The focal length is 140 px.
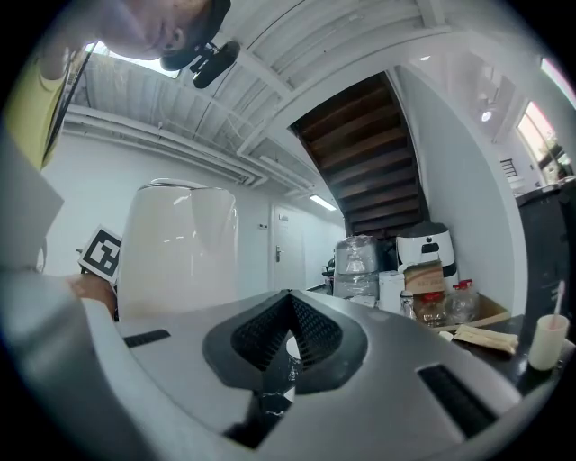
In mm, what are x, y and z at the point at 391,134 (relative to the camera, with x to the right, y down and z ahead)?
(1220, -1101, 1203)

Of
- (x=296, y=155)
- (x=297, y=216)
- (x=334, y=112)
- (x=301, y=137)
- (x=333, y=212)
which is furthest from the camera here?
(x=333, y=212)

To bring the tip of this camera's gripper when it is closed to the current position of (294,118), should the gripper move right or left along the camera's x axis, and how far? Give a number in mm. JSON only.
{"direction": "right", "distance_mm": 68}

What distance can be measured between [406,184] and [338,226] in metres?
3.933

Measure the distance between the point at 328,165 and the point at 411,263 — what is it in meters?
1.550

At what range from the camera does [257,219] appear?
2682mm

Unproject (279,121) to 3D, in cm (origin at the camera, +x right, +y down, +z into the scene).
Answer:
(-12.0, -125.5, 137.1)

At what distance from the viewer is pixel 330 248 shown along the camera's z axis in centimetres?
470.1

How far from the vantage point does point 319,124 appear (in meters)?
1.442

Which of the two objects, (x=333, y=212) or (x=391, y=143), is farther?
(x=333, y=212)

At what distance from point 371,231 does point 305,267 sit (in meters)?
1.919

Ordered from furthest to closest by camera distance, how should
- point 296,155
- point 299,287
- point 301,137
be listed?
point 299,287 > point 296,155 > point 301,137

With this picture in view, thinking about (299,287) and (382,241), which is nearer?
(382,241)

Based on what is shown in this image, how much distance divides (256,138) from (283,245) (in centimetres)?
218.4

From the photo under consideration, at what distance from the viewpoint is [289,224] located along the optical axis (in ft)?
10.929

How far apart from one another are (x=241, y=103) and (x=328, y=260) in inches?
180.22

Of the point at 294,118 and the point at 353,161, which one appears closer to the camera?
the point at 294,118

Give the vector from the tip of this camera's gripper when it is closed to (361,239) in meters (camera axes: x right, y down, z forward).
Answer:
(0.847, 0.100, 1.372)

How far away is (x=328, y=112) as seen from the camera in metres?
1.307

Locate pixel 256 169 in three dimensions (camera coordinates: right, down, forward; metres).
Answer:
(-0.571, -0.976, 2.182)

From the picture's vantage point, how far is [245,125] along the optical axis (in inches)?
63.65

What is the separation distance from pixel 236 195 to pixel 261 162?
31.21 inches

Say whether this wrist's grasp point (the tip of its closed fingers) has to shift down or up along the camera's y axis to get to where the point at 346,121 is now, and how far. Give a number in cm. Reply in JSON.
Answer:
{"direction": "up", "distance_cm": 135.4}

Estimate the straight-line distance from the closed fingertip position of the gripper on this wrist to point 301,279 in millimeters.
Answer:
3508

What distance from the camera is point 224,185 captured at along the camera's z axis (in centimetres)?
227.1

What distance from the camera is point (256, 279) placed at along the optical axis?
2.390 meters

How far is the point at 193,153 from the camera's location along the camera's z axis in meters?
1.631
